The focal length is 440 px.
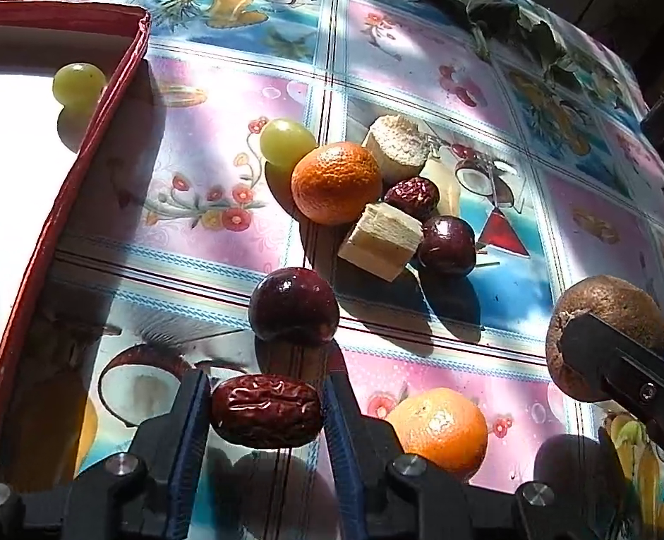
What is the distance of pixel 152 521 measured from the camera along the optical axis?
65 millimetres

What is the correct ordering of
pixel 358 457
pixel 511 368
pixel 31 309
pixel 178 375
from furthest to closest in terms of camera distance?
pixel 511 368, pixel 178 375, pixel 31 309, pixel 358 457

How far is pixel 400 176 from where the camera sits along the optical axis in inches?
7.84

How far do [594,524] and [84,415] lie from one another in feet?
0.74

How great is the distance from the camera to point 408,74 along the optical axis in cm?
27.4

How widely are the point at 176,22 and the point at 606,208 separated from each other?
1.096 ft

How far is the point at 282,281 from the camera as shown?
0.14m

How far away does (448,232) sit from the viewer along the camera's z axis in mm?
178

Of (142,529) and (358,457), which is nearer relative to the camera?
(142,529)

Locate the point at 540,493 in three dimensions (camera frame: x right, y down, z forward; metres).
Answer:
(0.043, 0.043, 0.071)

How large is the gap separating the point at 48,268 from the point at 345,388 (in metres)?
0.12

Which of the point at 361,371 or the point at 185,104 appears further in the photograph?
the point at 185,104

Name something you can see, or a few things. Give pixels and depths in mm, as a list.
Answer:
- green grape [79,84]: 160 mm
- red tray [74,188]: 129 mm
- red date [266,411]: 108 mm

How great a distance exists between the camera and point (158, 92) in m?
0.20

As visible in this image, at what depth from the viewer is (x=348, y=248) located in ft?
0.54

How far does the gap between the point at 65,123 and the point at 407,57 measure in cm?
23.3

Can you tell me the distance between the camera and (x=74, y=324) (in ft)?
0.43

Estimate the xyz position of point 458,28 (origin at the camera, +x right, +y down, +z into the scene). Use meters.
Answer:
(0.129, -0.229, 0.361)
